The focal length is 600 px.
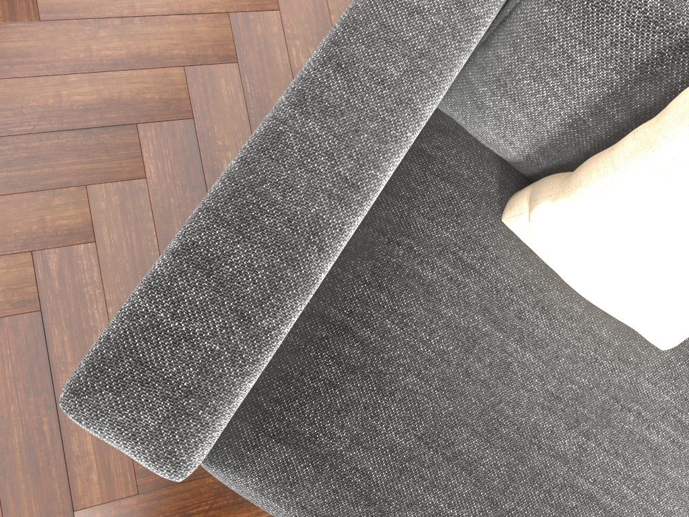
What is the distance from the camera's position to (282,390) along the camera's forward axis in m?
1.07

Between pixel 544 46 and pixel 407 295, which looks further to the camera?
pixel 407 295

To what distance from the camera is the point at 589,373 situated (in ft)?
4.02

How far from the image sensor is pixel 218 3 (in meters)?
1.52

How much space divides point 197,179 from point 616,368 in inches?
40.9

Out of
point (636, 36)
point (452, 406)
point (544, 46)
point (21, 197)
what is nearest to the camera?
point (636, 36)

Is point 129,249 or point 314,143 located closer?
point 314,143

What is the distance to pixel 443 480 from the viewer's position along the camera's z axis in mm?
1108

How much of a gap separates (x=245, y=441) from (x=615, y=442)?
0.75 meters

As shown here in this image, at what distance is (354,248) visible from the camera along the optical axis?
45.3 inches

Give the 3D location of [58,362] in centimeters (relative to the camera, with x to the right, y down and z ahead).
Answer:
(-63, 20, 131)

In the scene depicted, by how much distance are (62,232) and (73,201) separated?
8 centimetres

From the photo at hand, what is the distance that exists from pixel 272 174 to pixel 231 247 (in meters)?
0.12

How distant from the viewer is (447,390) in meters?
1.13

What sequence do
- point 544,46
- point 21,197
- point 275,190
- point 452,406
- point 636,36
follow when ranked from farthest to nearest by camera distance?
point 21,197, point 452,406, point 544,46, point 636,36, point 275,190

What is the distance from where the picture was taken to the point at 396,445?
3.58 feet

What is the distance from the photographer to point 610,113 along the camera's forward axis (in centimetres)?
103

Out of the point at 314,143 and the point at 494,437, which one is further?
the point at 494,437

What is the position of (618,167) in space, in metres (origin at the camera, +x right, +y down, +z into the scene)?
(0.44, -0.17, 0.96)

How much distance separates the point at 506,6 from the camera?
1.03 metres

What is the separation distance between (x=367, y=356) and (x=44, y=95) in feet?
3.17

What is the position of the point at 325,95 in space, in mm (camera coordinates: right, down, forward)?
(-28, -254, 863)

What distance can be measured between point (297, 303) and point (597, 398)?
0.74 m
